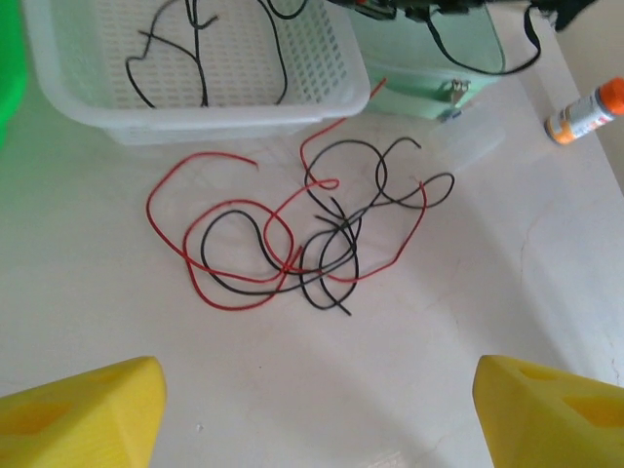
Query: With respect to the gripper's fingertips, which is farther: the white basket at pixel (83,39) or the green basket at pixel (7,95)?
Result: white basket
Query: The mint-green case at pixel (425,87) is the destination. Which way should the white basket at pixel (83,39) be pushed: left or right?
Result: right
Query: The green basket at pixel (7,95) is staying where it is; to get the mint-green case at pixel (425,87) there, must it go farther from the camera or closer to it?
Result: closer
